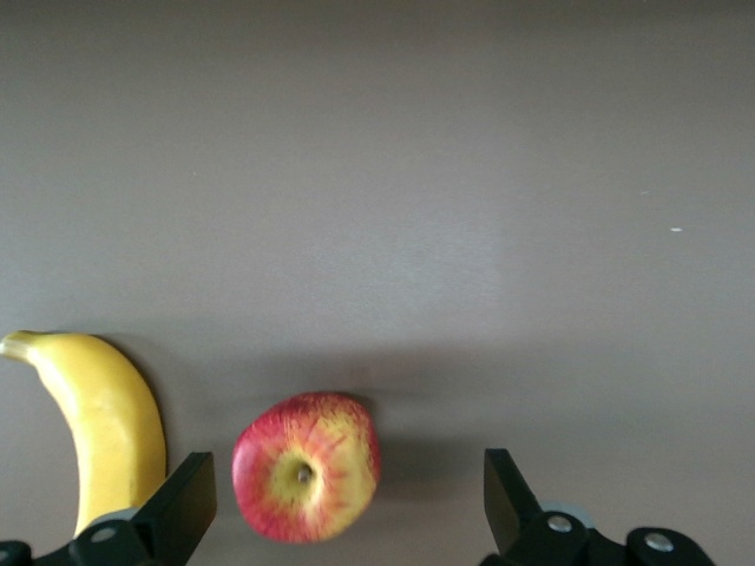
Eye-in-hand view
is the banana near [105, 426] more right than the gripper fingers No.
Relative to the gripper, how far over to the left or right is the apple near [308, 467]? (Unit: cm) 2.4 centimetres left.
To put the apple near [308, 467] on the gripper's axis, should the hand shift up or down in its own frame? Down.
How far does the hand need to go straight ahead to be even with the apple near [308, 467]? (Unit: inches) 2.0 inches.
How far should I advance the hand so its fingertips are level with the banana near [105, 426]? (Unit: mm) 72 millimetres.
